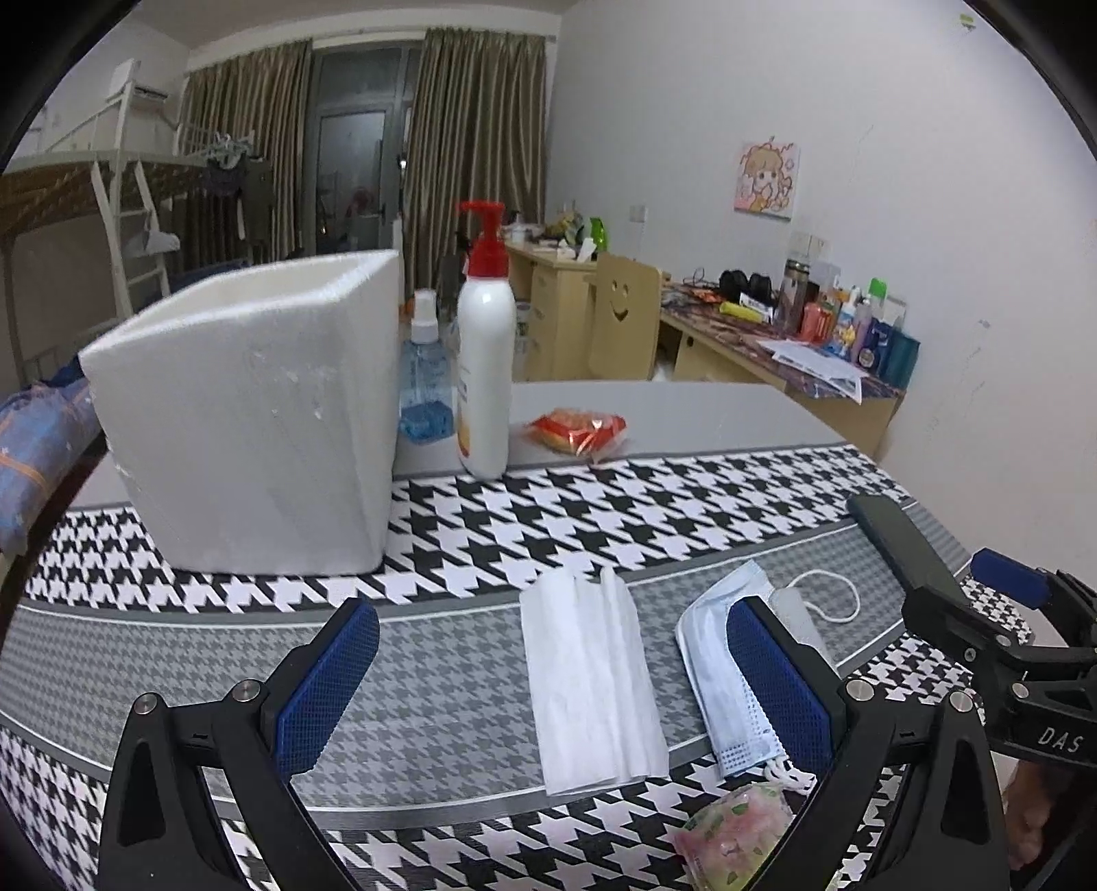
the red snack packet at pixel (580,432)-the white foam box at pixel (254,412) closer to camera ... The white foam box
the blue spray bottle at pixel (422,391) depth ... 34 centimeters
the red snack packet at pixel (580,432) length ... 8 centimeters
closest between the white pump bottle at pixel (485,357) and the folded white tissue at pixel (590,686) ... The folded white tissue
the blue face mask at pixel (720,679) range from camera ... 17 centimeters
